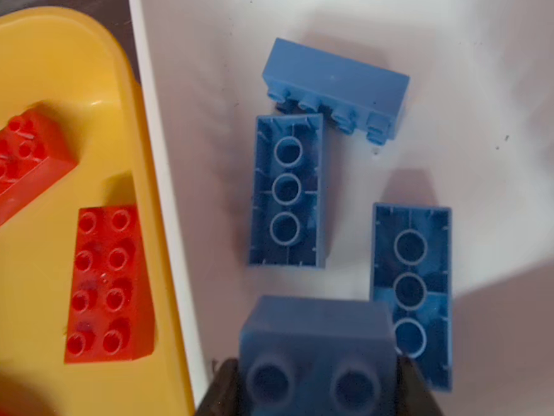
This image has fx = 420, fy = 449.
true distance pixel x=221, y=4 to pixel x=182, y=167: 4.1in
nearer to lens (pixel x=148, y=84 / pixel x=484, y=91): pixel x=148, y=84
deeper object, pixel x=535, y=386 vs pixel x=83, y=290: pixel x=83, y=290
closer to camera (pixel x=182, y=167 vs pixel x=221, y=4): pixel x=182, y=167
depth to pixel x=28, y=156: 8.6in
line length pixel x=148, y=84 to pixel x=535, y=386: 7.4in
